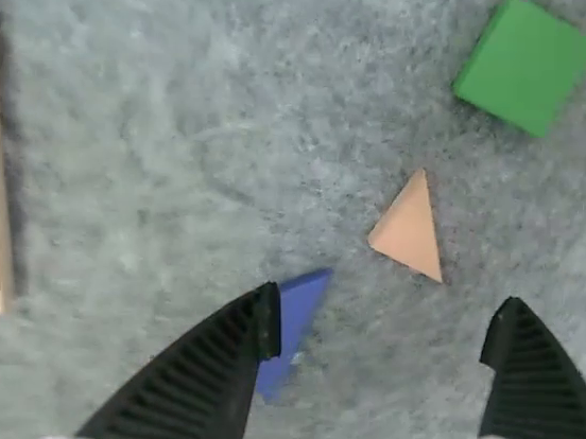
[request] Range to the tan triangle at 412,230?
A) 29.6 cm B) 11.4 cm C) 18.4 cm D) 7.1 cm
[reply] C) 18.4 cm
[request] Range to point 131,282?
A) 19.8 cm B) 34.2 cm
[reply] A) 19.8 cm
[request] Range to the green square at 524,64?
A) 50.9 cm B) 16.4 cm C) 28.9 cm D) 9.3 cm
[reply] B) 16.4 cm
